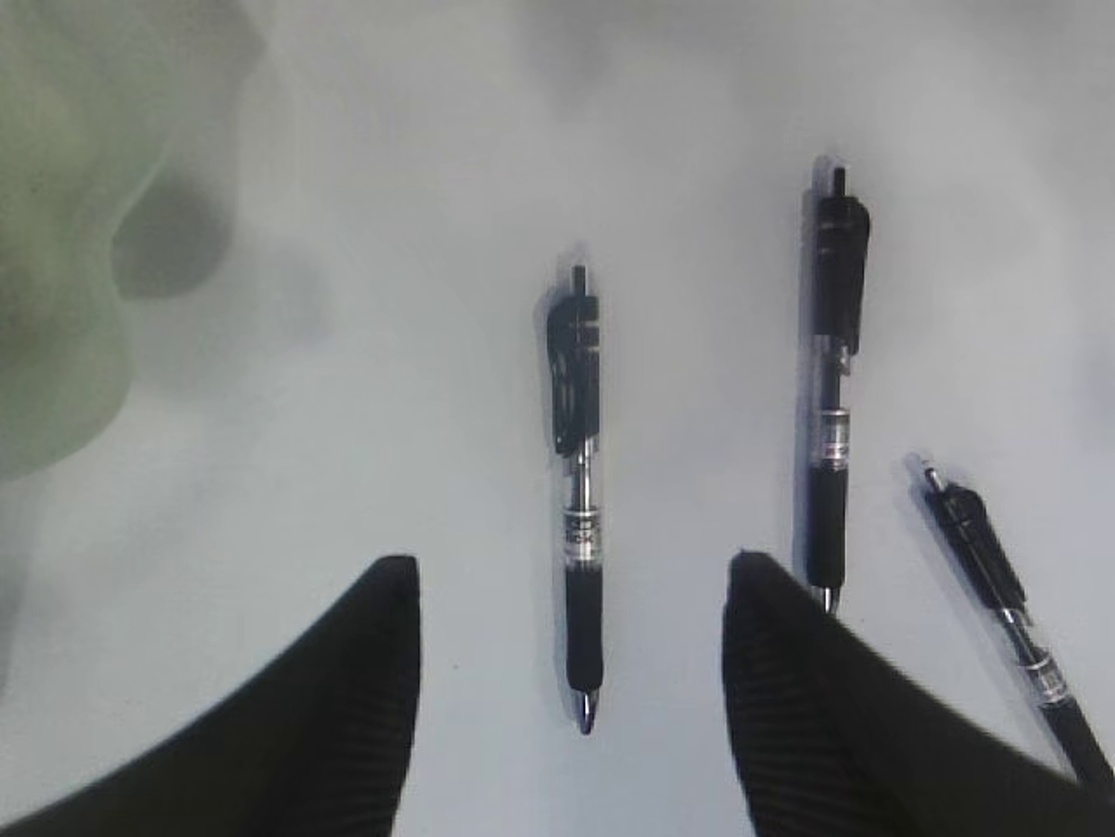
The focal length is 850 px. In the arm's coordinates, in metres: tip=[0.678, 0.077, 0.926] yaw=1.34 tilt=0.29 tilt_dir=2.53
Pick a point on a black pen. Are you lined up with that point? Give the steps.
Black pen: pixel (842, 222)
Where the gripper would land: (516, 444)
Gap right in the image ≈ 0.099 m
Gap up in the image ≈ 0.069 m
Image right, in the arm's axes = (cos(yaw), sin(yaw)) = (cos(1.34), sin(1.34)) = (0.229, 0.973)
Image up, in the arm's axes = (-sin(yaw), cos(yaw)) = (-0.973, 0.229)
Move = gap right × image right + gap up × image up = 0.099 × (0.229, 0.973) + 0.069 × (-0.973, 0.229) = (-0.044, 0.112) m
Target = tip + move = (0.678, 0.077) + (-0.044, 0.112) = (0.634, 0.189) m
Length of the move = √((-0.044)² + 0.112²) = 0.120 m
Lined up (within 0.02 m)? 0.120 ≥ 0.02, so no
